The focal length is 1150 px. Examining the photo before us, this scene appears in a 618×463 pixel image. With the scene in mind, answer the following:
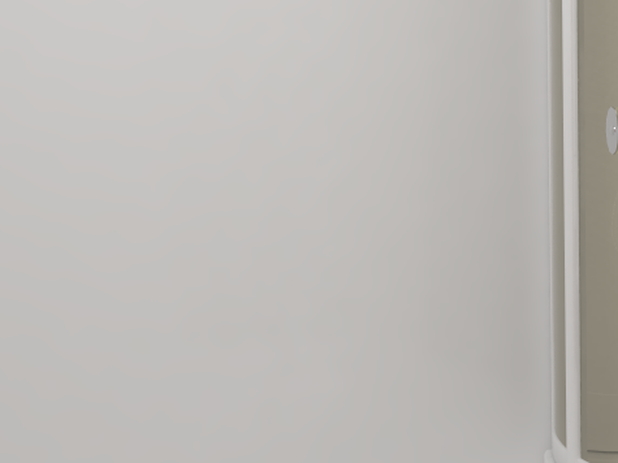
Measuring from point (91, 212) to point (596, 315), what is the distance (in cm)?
136

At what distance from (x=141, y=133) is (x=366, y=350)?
0.85 metres

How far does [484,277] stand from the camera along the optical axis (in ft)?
10.5

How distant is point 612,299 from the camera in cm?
269

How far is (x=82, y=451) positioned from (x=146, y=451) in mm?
173

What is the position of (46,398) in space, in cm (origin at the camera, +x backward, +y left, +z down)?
(-316, 72, 46)

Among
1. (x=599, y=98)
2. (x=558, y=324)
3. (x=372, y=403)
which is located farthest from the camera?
(x=372, y=403)

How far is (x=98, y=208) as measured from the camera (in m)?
3.14

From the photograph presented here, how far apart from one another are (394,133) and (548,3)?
534 mm

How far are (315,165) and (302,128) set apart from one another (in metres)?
0.11

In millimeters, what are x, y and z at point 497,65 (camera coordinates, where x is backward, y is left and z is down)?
(-3153, -516, -452)

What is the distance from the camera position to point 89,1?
310 centimetres

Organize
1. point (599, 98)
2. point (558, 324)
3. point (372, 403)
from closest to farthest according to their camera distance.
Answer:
point (599, 98)
point (558, 324)
point (372, 403)

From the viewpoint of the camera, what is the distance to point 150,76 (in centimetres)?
312

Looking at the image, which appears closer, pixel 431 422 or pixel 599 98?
pixel 599 98

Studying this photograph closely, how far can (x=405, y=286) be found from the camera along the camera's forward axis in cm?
318

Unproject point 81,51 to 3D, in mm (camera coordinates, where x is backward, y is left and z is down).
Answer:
(-3108, 600, -474)

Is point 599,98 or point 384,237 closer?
point 599,98

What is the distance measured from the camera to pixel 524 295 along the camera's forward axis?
3198 millimetres

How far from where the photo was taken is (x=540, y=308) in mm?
3201

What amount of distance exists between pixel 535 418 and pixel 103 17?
5.29ft

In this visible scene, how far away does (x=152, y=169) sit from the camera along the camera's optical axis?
3.14 m
